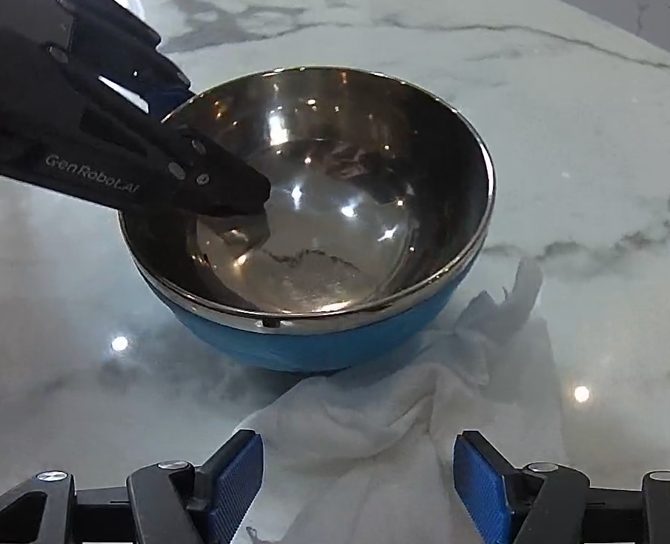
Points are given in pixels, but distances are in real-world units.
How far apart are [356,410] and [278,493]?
39 millimetres

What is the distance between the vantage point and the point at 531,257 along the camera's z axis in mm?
253

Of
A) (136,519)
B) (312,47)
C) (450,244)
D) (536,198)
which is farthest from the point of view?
(312,47)

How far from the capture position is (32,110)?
12.5 centimetres

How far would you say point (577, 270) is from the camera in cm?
24.8

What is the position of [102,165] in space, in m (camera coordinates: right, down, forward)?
(-0.066, -0.031, 0.145)

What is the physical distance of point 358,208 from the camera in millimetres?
203

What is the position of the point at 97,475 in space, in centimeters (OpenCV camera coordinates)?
(-9.2, 7.6, 18.9)

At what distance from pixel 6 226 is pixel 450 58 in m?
0.312

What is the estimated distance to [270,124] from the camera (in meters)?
0.212

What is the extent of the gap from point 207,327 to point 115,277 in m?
0.112

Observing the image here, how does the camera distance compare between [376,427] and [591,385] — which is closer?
[376,427]

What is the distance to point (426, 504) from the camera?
15.2cm

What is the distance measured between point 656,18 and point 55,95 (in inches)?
56.55

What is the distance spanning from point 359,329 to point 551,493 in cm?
6.9

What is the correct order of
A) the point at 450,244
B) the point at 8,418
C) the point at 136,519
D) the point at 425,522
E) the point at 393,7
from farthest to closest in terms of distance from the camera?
the point at 393,7
the point at 8,418
the point at 450,244
the point at 425,522
the point at 136,519

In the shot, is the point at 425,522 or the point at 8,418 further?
the point at 8,418

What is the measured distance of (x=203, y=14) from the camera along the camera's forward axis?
434 millimetres

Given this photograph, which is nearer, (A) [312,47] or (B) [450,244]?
(B) [450,244]

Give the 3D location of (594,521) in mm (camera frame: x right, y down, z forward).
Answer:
(44, 42, 79)

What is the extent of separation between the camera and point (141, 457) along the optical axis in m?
0.193

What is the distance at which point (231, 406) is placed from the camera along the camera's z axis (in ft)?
0.679

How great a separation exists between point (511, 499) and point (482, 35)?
392mm
